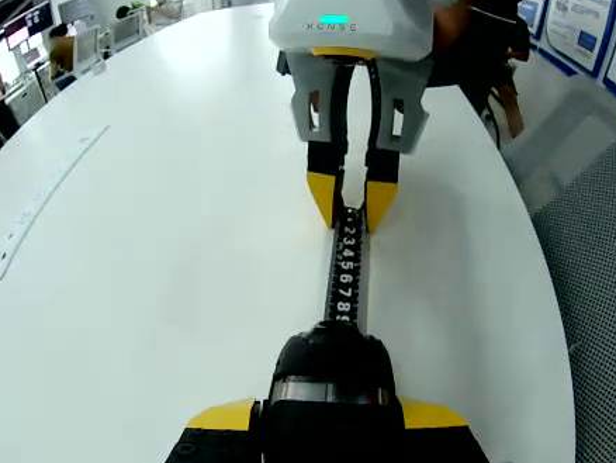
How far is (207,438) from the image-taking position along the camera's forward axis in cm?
7.3

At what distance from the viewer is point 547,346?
6.04 inches

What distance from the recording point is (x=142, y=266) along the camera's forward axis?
21.6 cm

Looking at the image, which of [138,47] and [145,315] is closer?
[145,315]

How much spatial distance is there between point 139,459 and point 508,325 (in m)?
0.26

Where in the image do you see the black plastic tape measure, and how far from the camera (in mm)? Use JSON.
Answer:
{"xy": [332, 380], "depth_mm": 81}

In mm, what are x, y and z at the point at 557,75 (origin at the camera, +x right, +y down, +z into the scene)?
(1509, -1050, 1197)

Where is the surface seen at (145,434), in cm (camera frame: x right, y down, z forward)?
(-10.6, 12.0, 13.5)

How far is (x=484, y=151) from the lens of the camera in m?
0.30

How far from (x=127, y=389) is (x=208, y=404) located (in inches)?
2.47

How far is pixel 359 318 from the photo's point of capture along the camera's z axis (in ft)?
0.57

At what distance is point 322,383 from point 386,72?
162 mm

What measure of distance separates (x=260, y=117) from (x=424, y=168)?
204 millimetres

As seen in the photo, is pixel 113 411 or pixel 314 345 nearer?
pixel 314 345

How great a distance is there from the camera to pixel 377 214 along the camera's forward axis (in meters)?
0.21

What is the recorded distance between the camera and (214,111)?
375 millimetres

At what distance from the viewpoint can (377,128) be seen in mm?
179
